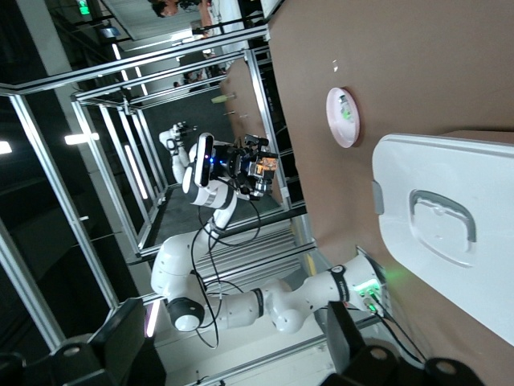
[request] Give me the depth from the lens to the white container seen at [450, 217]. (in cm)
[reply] That's 40.2 centimeters.
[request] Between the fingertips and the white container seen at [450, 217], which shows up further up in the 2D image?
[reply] The white container seen at [450, 217] is further up in the 2D image.
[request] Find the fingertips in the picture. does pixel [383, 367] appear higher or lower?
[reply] In the picture, pixel [383, 367] appears lower than the fingertips.
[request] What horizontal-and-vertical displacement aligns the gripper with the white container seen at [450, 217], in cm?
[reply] I'd say 26.3 centimeters right and 0.2 centimeters up.
